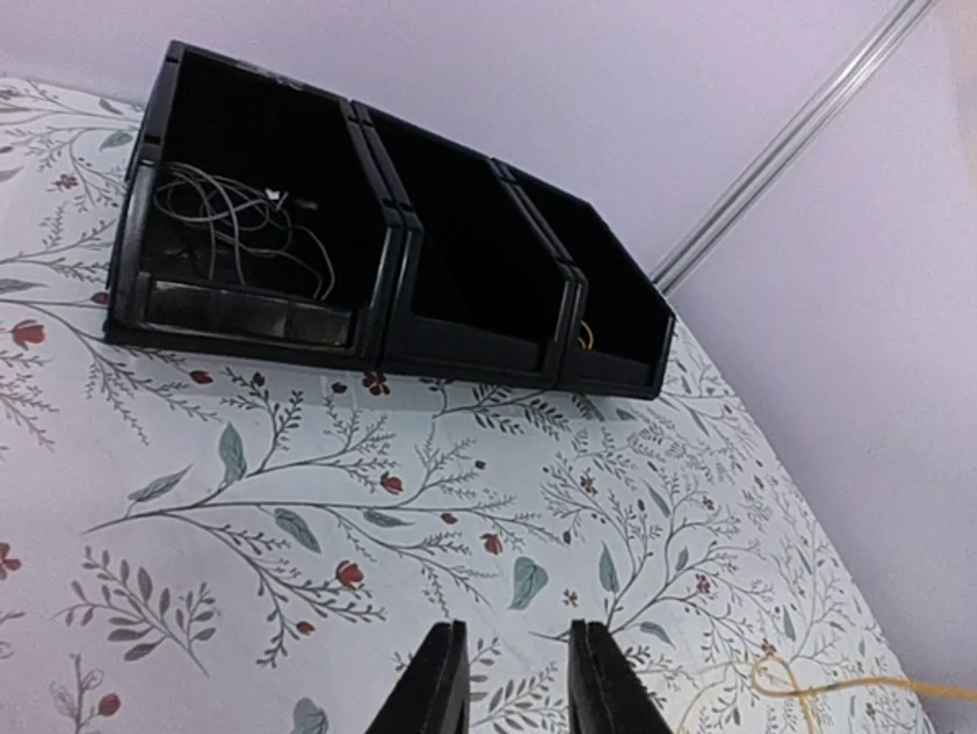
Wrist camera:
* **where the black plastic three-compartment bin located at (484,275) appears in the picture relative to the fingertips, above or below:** above
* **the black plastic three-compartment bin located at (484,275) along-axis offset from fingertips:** 11.8 inches
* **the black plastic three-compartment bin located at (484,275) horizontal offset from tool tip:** left: 0.9 inches
